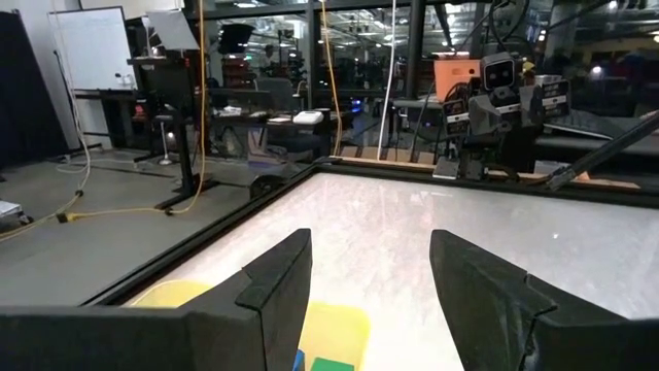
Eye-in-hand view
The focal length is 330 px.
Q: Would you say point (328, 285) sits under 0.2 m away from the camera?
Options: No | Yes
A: No
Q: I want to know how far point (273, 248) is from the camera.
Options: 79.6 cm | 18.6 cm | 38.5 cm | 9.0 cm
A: 9.0 cm
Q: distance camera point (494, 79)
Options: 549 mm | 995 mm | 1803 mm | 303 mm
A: 549 mm
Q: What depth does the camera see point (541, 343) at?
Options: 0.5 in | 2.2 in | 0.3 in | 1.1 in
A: 2.2 in
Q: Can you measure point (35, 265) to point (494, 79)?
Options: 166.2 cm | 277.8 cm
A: 277.8 cm
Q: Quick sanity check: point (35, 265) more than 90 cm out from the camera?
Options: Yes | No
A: Yes
